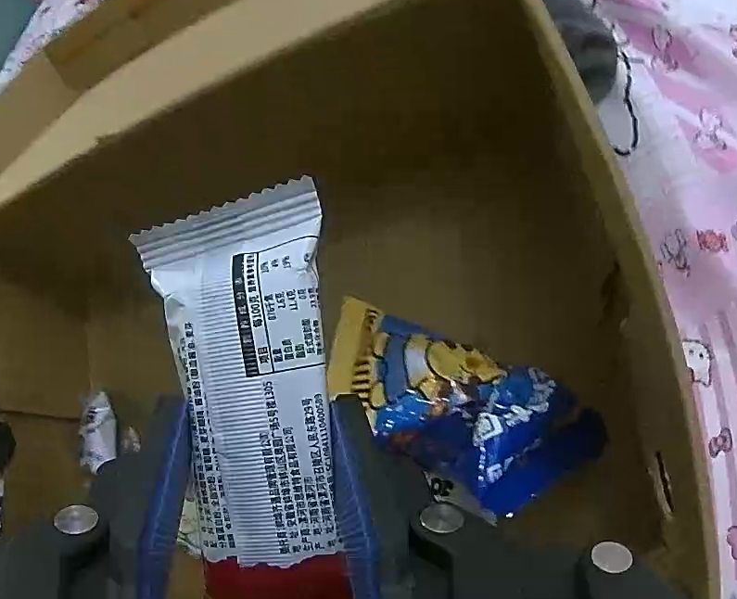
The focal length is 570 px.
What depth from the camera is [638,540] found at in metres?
0.182

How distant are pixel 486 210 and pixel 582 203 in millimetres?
52

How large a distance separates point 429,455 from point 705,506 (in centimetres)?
10.4

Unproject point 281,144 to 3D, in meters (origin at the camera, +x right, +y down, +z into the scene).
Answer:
(-0.033, -0.060, 0.215)

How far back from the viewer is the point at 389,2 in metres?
0.156

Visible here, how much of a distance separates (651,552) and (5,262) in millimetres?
318

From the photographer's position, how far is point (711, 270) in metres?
0.204

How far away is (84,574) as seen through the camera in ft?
0.217

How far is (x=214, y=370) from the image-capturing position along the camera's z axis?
0.386 feet

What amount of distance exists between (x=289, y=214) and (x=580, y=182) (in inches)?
4.12

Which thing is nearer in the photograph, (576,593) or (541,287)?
(576,593)

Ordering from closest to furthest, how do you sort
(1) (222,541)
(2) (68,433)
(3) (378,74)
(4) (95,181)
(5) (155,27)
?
(1) (222,541) < (3) (378,74) < (4) (95,181) < (2) (68,433) < (5) (155,27)

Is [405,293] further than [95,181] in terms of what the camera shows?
Yes

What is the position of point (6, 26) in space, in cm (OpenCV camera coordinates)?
(-49.5, -38.8, 61.9)

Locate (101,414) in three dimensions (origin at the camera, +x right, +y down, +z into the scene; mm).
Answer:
(-132, 60, 262)

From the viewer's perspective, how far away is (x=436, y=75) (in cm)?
19.0

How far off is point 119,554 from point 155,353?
0.754 feet

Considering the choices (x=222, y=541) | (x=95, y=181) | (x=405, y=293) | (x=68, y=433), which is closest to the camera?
(x=222, y=541)

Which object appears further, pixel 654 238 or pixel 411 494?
pixel 654 238

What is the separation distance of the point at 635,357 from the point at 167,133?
0.177 m

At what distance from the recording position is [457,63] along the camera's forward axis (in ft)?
0.605

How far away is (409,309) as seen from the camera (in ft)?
0.798

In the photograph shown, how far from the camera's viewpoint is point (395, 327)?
216mm
